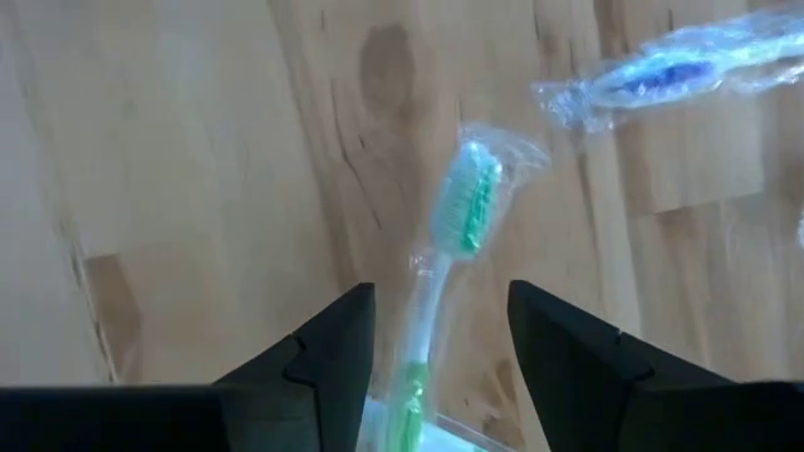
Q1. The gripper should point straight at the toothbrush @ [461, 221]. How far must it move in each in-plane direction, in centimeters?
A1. 0.5 cm right and 1.4 cm up, then it's aligned.

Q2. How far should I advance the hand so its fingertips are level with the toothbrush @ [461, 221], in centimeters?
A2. 1.8 cm forward.

